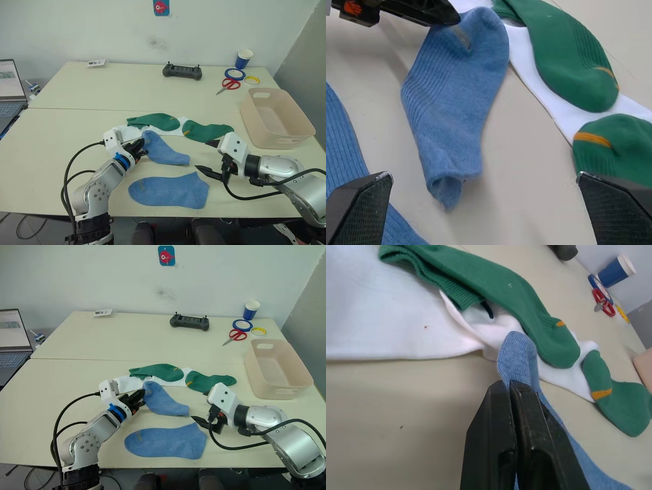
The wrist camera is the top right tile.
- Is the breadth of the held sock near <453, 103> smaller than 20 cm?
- yes
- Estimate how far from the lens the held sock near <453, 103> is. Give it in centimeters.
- 23 cm
